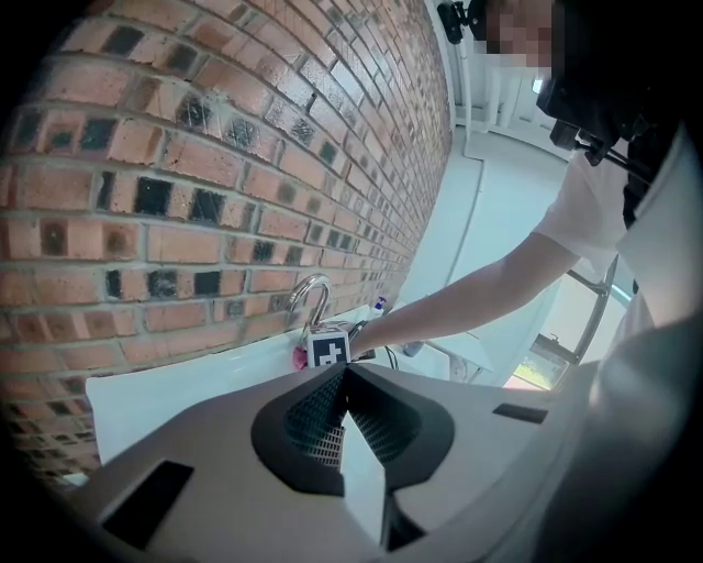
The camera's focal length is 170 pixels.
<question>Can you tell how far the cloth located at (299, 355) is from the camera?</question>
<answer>367 mm</answer>
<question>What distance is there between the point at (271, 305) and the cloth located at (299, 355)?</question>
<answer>138 mm</answer>
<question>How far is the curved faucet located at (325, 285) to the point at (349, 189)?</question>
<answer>269 mm</answer>
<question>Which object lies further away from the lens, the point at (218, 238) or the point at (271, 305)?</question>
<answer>the point at (271, 305)</answer>
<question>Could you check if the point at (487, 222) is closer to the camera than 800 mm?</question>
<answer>no</answer>
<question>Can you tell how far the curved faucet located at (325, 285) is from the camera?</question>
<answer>379 mm</answer>
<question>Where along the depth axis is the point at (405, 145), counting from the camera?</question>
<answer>555 mm</answer>
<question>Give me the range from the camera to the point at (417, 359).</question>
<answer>644 mm</answer>
